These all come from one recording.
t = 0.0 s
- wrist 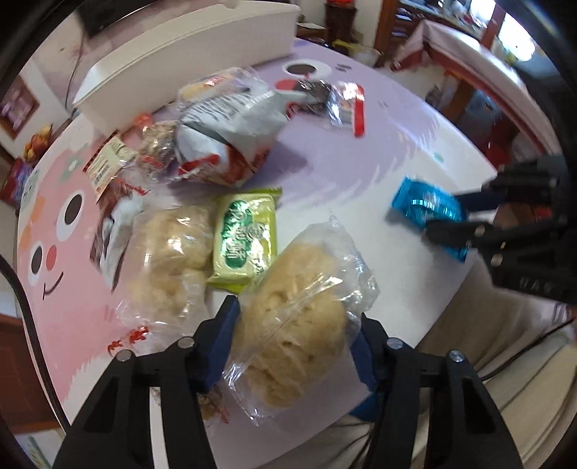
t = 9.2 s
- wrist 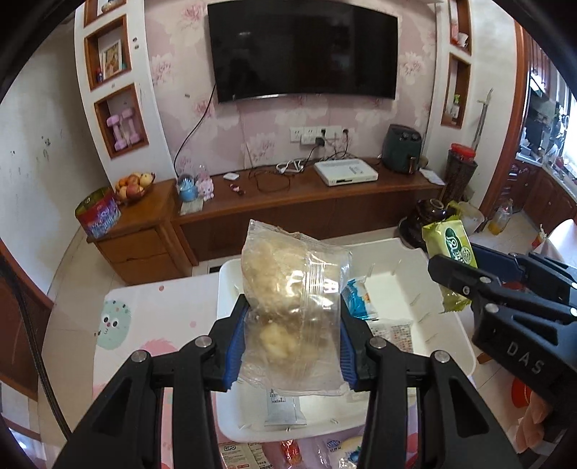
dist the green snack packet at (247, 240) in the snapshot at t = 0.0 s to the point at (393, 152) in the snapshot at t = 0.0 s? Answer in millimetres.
159 mm
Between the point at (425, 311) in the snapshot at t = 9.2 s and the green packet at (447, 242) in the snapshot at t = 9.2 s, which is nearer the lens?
the green packet at (447, 242) in the snapshot at t = 9.2 s
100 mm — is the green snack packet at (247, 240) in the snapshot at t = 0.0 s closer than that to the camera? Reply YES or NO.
NO
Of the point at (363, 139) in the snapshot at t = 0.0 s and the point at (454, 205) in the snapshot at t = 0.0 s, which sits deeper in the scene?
the point at (363, 139) in the snapshot at t = 0.0 s
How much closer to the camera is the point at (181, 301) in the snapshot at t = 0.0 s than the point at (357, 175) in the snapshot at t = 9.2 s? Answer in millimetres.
1037 mm
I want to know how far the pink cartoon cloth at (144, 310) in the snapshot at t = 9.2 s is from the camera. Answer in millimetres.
354 mm
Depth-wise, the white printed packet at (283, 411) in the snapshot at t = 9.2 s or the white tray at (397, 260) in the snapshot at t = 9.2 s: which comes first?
the white printed packet
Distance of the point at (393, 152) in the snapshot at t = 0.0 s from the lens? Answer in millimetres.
182 mm
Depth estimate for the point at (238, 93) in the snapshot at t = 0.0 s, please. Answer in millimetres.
124 mm
